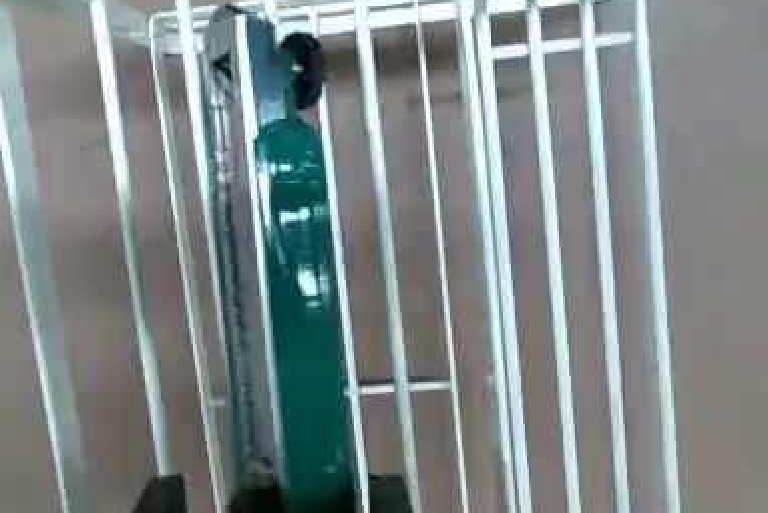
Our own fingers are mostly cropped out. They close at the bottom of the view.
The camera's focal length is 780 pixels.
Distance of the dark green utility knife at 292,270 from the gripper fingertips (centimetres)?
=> About 5 cm
